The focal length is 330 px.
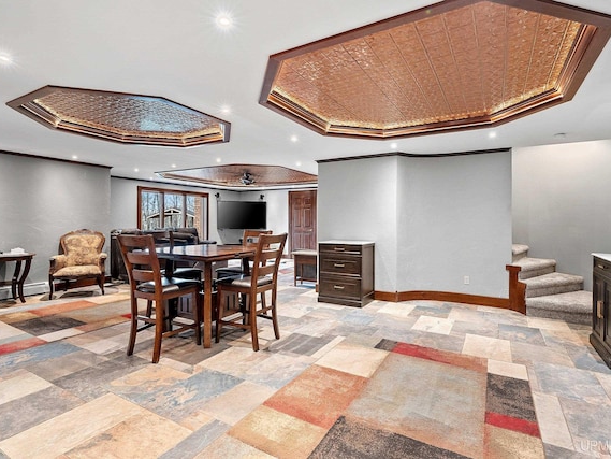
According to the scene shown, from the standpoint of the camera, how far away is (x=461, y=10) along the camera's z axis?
1796mm

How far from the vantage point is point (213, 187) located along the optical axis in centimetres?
1017

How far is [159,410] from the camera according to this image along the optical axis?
2.07 metres

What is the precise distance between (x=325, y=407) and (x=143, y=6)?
2.47m

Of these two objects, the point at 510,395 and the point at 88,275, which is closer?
the point at 510,395

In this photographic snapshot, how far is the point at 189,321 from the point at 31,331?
1.59m

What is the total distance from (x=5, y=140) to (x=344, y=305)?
5.13m

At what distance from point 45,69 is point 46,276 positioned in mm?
4561

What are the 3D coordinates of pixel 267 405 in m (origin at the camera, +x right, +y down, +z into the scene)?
(-0.24, 1.12, 2.11)

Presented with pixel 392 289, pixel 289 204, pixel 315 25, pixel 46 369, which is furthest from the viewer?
pixel 289 204

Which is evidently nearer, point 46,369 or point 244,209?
point 46,369

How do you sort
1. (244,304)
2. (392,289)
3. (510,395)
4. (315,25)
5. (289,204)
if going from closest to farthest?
(315,25) → (510,395) → (244,304) → (392,289) → (289,204)

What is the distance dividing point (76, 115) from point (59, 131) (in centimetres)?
40

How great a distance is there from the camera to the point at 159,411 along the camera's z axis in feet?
6.76

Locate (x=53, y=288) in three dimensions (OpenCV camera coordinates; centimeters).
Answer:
(-401, 94, 533)

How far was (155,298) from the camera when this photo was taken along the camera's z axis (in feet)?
9.11

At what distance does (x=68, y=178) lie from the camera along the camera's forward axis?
5.86 metres

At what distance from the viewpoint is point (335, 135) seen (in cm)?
408

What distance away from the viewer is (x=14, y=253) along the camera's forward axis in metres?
4.93

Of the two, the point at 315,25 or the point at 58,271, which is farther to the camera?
the point at 58,271

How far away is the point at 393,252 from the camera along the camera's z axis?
195 inches

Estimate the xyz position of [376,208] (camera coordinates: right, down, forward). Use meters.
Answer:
(1.10, -0.33, 5.10)

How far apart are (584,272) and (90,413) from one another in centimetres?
594
